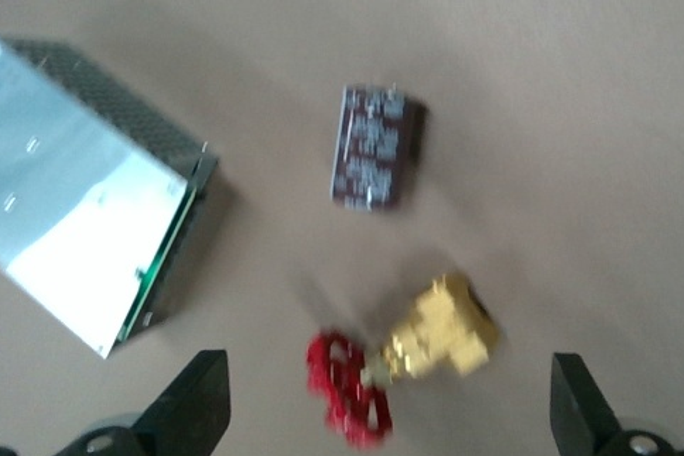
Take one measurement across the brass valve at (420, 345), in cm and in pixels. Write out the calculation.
Physical size: about 5.9 cm
Endpoints: (363, 383), (483, 306)
Apparent size = sqrt((483 - 363)^2 + (383 - 306)^2) = 143 px
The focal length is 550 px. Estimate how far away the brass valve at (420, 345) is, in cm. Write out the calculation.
Distance = focal length * physical size / apparent size = 550 * 5.9 / 143 = 22.7 cm
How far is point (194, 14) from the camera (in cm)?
25.4
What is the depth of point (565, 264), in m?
0.23
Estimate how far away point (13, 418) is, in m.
0.33
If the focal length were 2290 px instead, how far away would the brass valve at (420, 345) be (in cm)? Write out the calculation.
Distance = focal length * physical size / apparent size = 2290 * 5.9 / 143 = 94.5 cm
